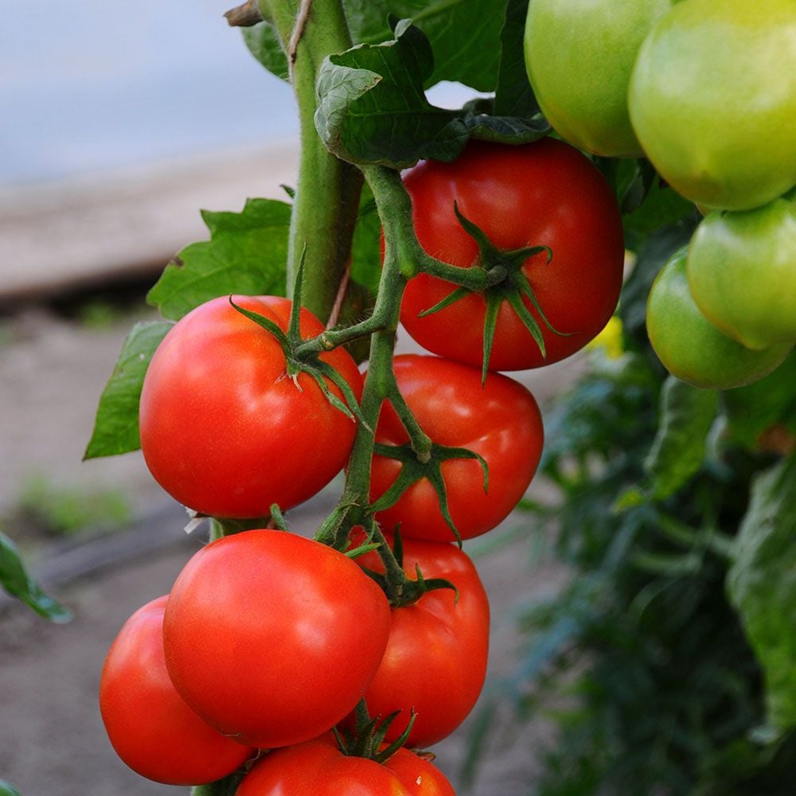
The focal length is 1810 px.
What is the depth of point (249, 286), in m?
0.701
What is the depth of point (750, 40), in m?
0.463
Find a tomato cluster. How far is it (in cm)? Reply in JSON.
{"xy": [396, 546], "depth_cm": 58.6}
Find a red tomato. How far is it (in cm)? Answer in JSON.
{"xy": [517, 221], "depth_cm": 59.6}
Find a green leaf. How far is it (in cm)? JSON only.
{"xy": [385, 105], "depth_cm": 56.4}
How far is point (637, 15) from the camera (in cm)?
49.4
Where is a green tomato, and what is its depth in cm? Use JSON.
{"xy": [699, 337], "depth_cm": 51.5}
